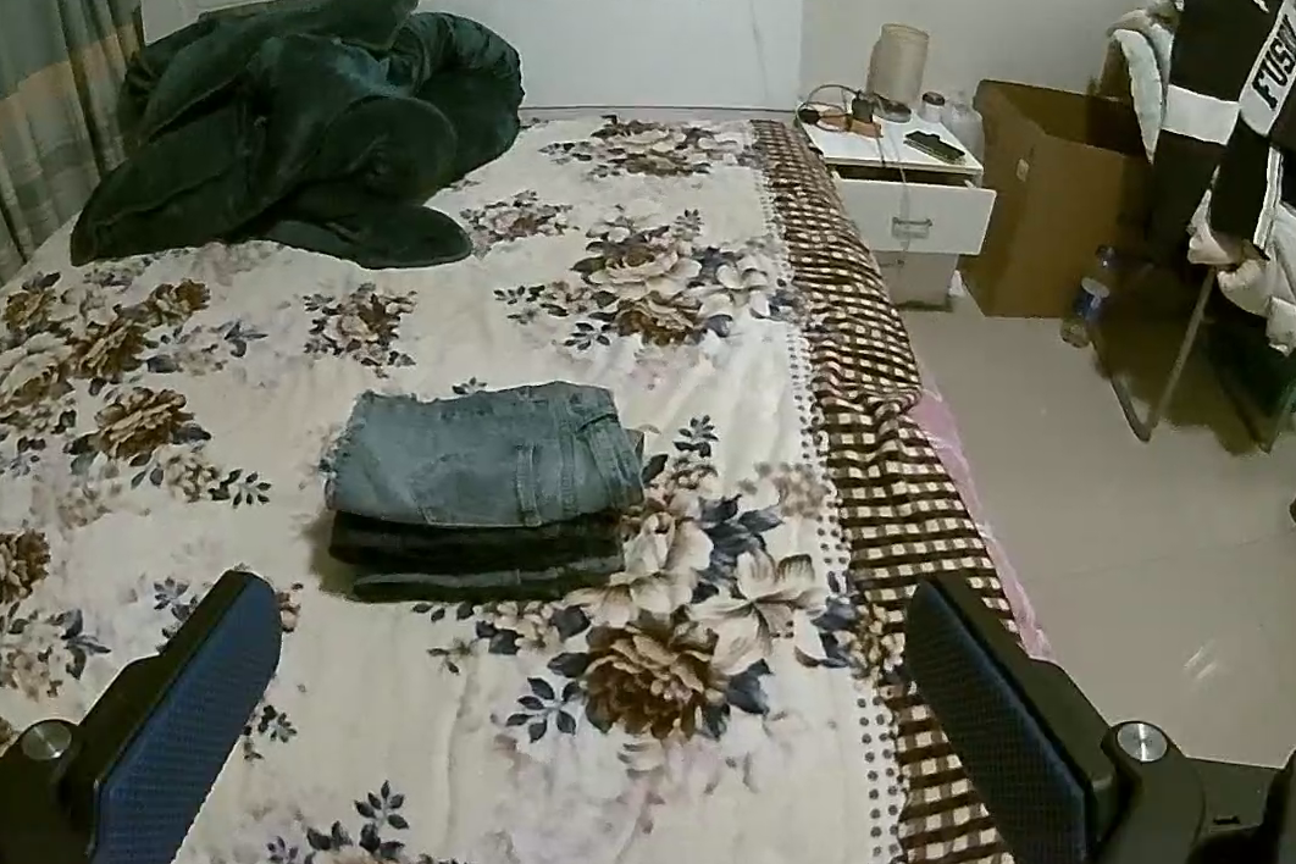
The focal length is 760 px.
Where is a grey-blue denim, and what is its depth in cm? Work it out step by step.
Location: (510, 457)
Endpoints: (329, 467), (639, 449)
Size in pixels = √((639 - 329)² + (467 - 449)²) = 311 px
Physical size ≈ 36.2 cm
Depth = focal length × physical size / size in pixels = 760 × 36.2 / 311 = 88.5 cm
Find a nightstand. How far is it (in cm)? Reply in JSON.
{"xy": [917, 225], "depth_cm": 177.9}
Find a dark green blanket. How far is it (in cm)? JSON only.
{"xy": [314, 120], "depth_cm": 134.6}
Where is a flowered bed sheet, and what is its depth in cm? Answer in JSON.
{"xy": [646, 831], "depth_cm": 58.0}
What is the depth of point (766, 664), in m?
0.690
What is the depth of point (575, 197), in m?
1.567
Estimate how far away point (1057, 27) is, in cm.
178.6
